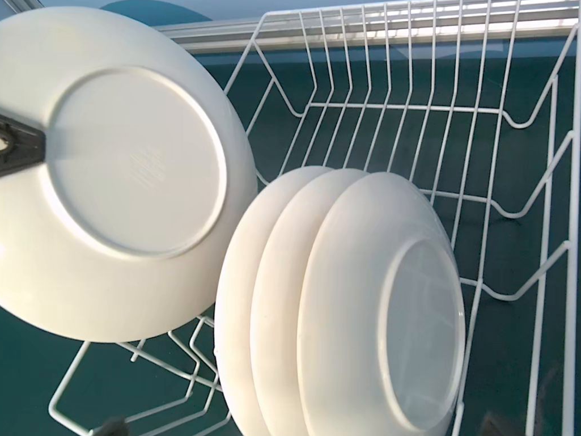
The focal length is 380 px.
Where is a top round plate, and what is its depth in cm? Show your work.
Pixel: (90, 240)
Opposite edges: (26, 320), (141, 24)
Apparent size = √((141 − 26)² + (320 − 24)²) = 318 px
Real size ≈ 17.2 cm
Distance from the camera = focal length × real size ÷ apparent size = 380 × 17.2 ÷ 318 = 20.6 cm
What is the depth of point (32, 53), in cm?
19.7
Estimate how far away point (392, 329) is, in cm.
21.9
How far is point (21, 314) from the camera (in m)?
0.193
